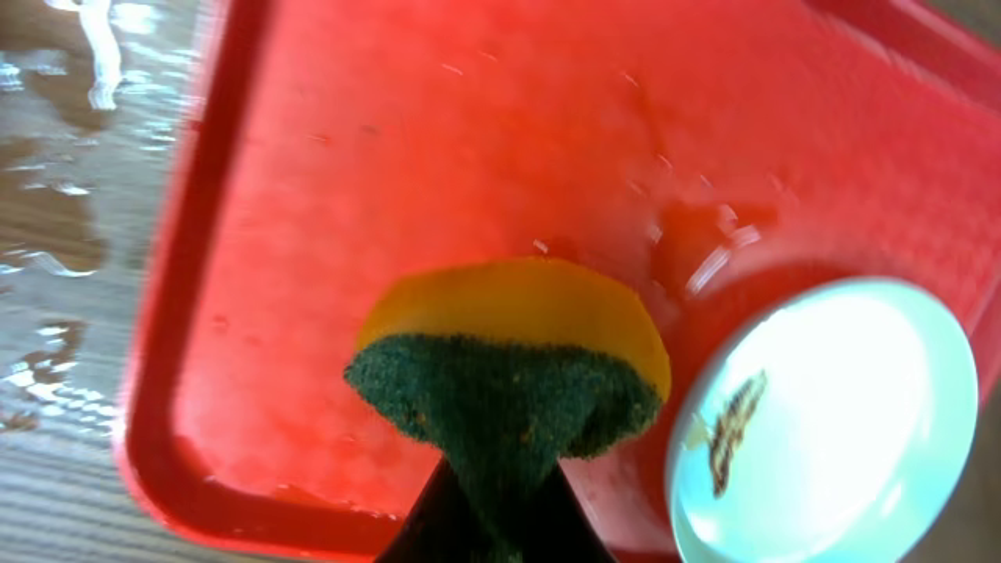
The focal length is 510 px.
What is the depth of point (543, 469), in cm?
7.2
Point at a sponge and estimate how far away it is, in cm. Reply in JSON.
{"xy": [512, 368], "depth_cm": 7.2}
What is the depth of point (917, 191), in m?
0.26
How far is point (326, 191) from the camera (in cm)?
19.0
